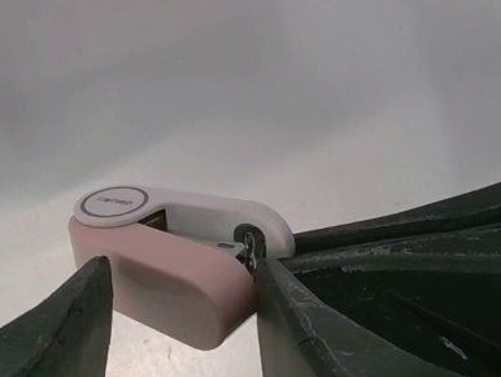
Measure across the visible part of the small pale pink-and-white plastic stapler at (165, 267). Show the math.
Actual size: about 4.2 cm
Edge pixels: (141, 321), (200, 194)
Size in pixels = sqrt((200 - 141)^2 + (321 - 194)^2) = 140 px
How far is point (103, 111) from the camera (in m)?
0.228
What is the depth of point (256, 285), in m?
0.138
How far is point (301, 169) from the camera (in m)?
0.275
